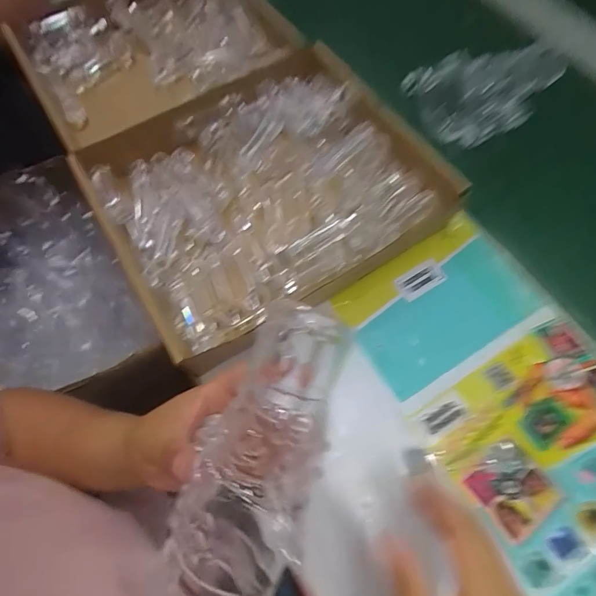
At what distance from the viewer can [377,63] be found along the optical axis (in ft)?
2.994

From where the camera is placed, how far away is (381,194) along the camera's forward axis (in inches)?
15.91

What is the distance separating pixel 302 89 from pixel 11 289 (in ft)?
1.823

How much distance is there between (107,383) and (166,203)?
234mm

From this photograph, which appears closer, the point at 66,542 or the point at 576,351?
the point at 66,542

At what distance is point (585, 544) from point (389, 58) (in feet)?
3.099

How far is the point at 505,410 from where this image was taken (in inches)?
13.72

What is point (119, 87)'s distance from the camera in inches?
22.28

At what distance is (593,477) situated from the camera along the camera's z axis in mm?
327

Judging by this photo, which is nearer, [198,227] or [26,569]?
[26,569]

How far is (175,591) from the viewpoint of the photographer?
0.234m

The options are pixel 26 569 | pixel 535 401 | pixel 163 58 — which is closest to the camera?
pixel 26 569

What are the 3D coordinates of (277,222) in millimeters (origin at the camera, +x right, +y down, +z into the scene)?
(-22, -82, 420)

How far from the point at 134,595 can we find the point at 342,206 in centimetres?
34.9

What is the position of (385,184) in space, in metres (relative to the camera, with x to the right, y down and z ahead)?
(0.093, -0.120, 0.411)

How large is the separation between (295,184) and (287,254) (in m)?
0.093

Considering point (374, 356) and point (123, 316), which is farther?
point (123, 316)

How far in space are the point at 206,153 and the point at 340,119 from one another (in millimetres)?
161

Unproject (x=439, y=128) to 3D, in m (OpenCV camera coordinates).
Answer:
(0.176, -0.210, 0.482)

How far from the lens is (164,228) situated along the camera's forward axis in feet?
1.278

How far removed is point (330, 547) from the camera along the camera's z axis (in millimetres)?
309

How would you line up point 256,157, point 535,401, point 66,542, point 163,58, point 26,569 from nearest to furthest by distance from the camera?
point 26,569, point 66,542, point 535,401, point 256,157, point 163,58

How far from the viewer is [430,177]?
16.13 inches
